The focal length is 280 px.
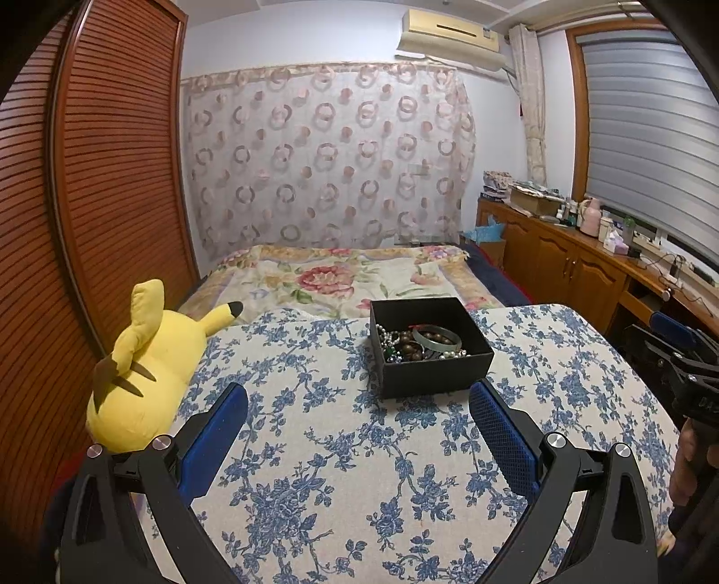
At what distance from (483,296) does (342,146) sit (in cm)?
152.0

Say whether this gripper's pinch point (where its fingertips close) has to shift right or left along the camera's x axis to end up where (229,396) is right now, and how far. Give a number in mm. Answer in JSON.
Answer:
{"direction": "left", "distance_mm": 49}

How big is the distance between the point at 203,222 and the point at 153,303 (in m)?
1.792

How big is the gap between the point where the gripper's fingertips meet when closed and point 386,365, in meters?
0.144

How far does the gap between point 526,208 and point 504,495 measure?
1.922m

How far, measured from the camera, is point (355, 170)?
1929 millimetres

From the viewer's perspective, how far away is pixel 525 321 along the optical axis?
0.422m

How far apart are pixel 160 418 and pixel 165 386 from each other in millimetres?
75

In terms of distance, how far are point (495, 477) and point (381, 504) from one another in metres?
0.112

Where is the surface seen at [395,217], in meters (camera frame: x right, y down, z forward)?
(0.290, -0.713, 2.139)

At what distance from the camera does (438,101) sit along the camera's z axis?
5.492ft

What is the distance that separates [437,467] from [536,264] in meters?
1.743

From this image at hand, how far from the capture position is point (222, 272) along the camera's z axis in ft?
3.966

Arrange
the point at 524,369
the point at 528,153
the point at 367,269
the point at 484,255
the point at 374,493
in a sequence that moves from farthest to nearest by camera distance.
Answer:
the point at 528,153, the point at 484,255, the point at 367,269, the point at 524,369, the point at 374,493

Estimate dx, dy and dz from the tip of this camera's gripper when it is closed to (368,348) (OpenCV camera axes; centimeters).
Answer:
(1.3, 2.4, 24.7)

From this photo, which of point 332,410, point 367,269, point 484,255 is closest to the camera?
point 332,410

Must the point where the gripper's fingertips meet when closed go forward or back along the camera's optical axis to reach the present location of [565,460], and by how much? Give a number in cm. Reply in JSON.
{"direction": "back", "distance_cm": 8.0}

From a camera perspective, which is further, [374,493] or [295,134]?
[295,134]

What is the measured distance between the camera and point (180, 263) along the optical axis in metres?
1.055

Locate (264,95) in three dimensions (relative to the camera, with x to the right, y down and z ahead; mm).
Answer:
(-699, -1563, 1521)

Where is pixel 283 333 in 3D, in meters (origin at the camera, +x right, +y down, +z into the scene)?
(-0.114, 0.042, 0.407)

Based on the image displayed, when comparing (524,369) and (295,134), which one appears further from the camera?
(295,134)

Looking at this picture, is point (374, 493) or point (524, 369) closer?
point (374, 493)

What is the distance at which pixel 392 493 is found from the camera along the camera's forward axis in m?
0.202

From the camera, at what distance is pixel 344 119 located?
1716 mm

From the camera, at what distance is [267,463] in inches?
8.90

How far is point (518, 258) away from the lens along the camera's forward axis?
67.41 inches
